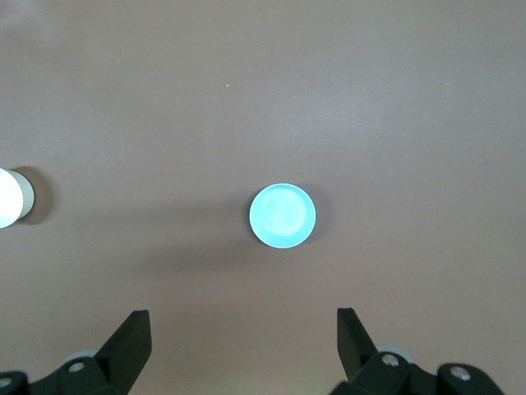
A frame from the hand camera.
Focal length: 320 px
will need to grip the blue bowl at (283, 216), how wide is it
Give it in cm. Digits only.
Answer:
12.5
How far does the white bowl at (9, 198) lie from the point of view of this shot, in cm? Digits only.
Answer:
58.9
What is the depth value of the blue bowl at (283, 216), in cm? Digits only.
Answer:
61.7
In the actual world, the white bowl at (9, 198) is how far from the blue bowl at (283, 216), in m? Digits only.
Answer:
0.515
